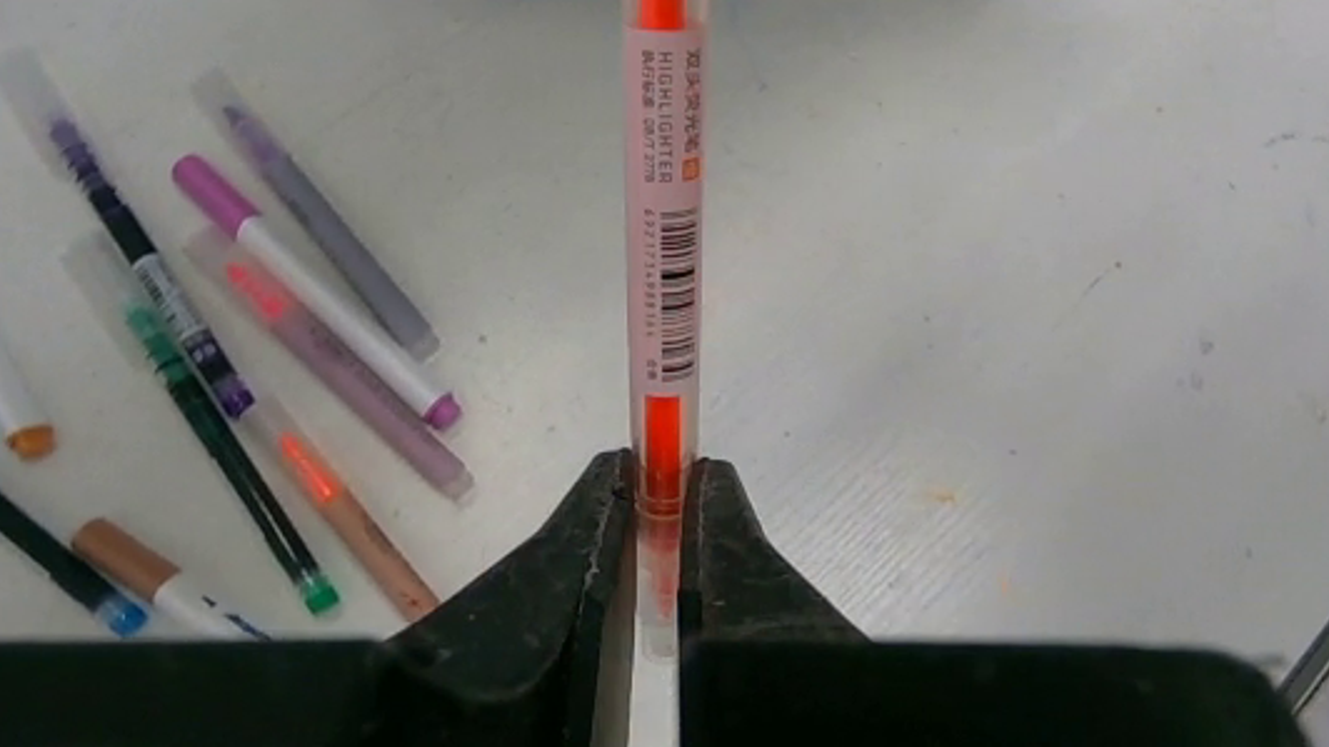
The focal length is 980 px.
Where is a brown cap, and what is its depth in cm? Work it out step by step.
Location: (113, 550)
Endpoints: (81, 529), (161, 585)
Size in the image = sqrt((161 - 81)**2 + (585 - 529)**2) = 98 px
Real size ~ 2.9 cm
Distance = focal length * real size / size in the image = 980 * 2.9 / 98 = 29.0 cm
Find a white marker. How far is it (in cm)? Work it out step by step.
Location: (198, 176)
Endpoints: (178, 161), (452, 423)
Size in the image = sqrt((452 - 178)**2 + (423 - 161)**2) = 379 px
Real size ~ 12.5 cm
Distance = focal length * real size / size in the image = 980 * 12.5 / 379 = 32.3 cm
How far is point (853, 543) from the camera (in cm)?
34.4
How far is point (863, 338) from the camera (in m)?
0.360
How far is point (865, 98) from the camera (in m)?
0.379
